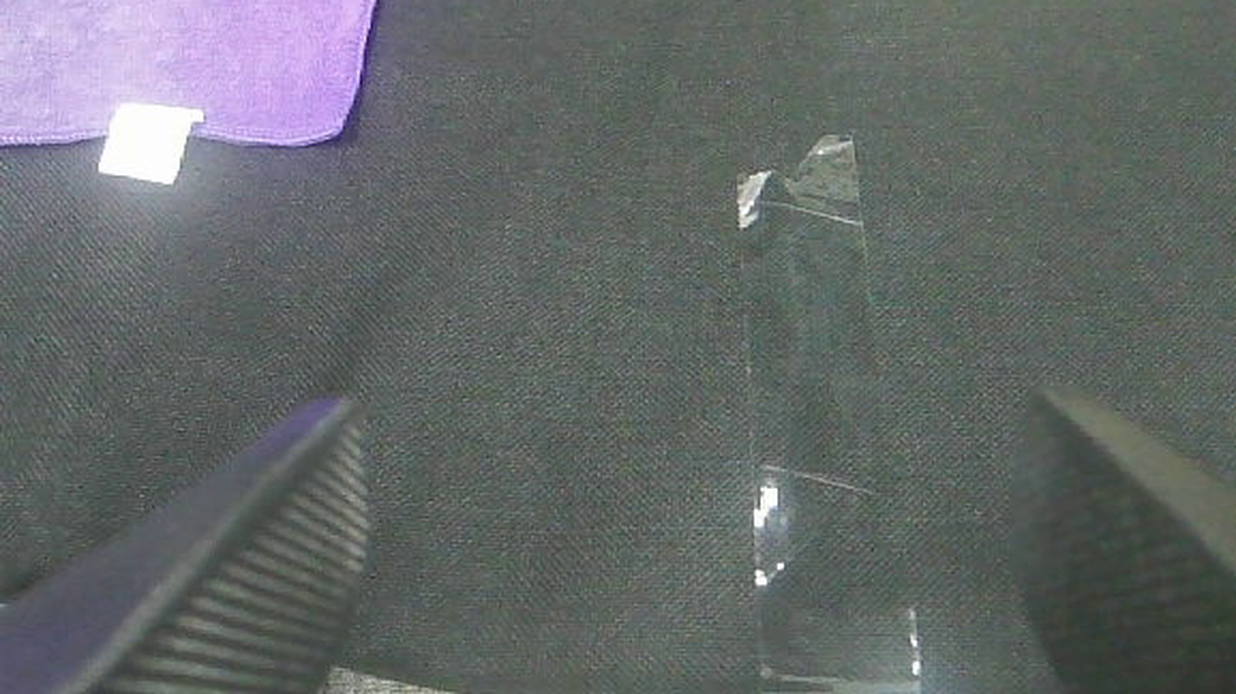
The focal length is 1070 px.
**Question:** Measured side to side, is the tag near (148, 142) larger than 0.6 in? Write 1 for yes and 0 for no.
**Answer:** 1

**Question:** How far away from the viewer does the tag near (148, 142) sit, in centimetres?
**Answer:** roughly 38.3 cm

